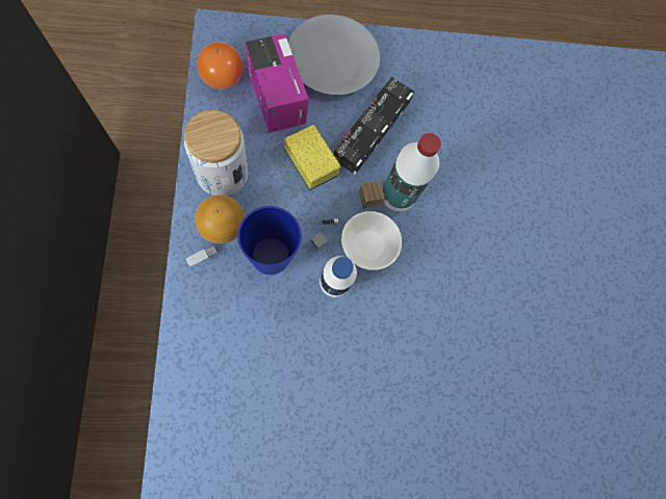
### Given 200 centimetres, is the block near (x=372, y=194) nearer the camera than that?
Yes

### Given 40 centimetres, is the surface at (x=219, y=164) nearer the camera than that?
No

### Given 40 centimetres, is the plate near (x=334, y=54) nearer the camera than that?
No

